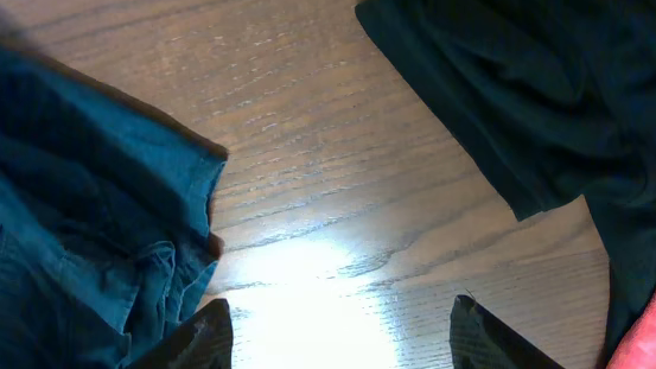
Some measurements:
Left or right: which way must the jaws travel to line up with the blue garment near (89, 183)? Left
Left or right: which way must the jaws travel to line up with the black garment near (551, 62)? Right
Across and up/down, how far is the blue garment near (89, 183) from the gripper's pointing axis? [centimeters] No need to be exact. 16 cm left; 3 cm down
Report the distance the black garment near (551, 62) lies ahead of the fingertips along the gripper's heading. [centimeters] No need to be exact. 13 cm
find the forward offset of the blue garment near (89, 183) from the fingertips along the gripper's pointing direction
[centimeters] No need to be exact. 15 cm
